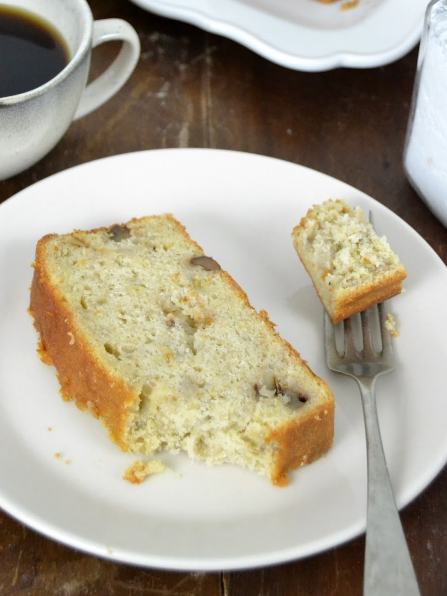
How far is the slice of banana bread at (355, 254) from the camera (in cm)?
44.6
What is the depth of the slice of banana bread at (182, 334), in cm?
41.8
